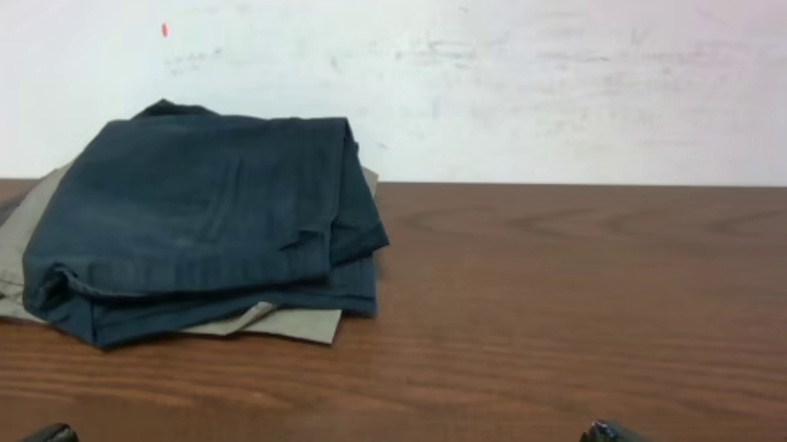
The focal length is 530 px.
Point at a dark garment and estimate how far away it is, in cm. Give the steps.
Pixel: (212, 216)
Endpoints: (32, 236), (370, 195)
Size in pixels = √((370 - 32)² + (236 - 195)²) = 340 px
Real size ≈ 25.2 cm
Distance = focal length × real size / size in pixels = 530 × 25.2 / 340 = 39.3 cm
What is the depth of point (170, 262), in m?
0.342
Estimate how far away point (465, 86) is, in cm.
55.3
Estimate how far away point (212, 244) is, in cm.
36.0
